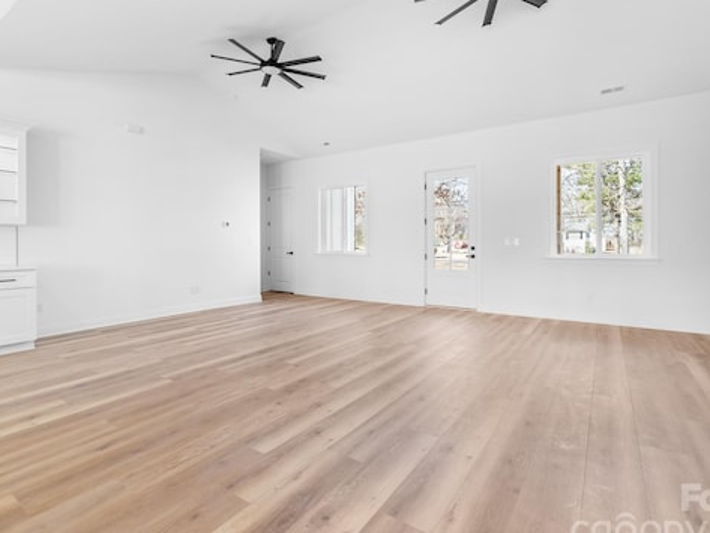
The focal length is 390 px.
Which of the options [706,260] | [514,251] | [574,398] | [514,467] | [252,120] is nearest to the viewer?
[514,467]

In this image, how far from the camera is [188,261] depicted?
253 inches

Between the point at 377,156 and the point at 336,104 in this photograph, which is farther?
the point at 377,156

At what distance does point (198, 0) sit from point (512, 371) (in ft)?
14.9

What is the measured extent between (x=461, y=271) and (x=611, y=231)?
88.4 inches

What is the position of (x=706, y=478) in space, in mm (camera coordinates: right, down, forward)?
(1667, 1000, 1864)

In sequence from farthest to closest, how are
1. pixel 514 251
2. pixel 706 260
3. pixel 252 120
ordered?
pixel 252 120, pixel 514 251, pixel 706 260

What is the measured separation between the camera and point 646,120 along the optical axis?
5.08m

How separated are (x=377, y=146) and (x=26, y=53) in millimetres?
5205

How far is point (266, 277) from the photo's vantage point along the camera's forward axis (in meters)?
9.36

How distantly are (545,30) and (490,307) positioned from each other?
3.91 meters

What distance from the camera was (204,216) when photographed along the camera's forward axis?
664cm

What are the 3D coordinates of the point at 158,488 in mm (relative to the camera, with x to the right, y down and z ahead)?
(-894, 1007, 1796)

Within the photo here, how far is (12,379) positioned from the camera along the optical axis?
3.27 m

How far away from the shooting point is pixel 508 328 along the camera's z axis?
5.20 m

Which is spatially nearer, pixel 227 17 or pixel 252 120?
pixel 227 17

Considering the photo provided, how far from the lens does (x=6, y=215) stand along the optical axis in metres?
4.31

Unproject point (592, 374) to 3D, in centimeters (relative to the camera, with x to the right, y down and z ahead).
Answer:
(206, 93, 338)

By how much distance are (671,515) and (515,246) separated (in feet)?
15.7

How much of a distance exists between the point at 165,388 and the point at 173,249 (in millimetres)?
3691

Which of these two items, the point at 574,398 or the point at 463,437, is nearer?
the point at 463,437

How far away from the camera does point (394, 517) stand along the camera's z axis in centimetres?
159

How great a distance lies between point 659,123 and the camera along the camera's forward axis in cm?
499
